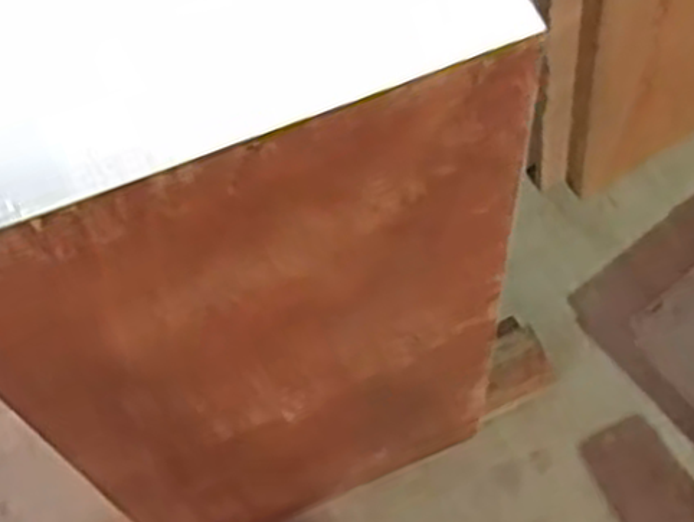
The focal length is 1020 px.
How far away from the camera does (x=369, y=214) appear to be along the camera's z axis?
769 mm

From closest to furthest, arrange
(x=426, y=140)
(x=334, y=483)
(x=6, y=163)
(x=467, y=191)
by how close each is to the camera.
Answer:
(x=6, y=163), (x=426, y=140), (x=467, y=191), (x=334, y=483)

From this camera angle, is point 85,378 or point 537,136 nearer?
point 85,378

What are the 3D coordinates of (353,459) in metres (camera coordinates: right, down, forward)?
(0.009, 0.244, 1.266)

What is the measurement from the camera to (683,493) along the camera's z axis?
140.2 cm

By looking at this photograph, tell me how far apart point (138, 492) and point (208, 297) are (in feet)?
1.206

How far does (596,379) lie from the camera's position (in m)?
1.488

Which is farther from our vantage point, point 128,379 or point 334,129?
point 128,379

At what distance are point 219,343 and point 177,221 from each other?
0.198 metres

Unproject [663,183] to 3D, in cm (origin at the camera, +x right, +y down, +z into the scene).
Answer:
(51.1, -12.5, 161.6)

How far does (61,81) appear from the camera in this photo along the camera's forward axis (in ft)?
2.200

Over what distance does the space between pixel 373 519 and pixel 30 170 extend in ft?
2.878

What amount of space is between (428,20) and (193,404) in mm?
442

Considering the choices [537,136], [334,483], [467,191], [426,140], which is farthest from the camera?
[537,136]

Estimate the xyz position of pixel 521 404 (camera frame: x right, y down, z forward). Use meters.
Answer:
(0.251, 0.206, 1.452)

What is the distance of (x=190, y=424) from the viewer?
994mm

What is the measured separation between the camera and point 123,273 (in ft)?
2.280

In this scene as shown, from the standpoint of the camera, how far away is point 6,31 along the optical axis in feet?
2.268

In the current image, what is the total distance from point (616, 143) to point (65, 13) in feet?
3.485

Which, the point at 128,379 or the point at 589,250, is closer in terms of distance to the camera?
the point at 128,379

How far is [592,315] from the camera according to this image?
5.003ft

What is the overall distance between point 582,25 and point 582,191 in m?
0.377

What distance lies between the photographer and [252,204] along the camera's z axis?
2.267 feet
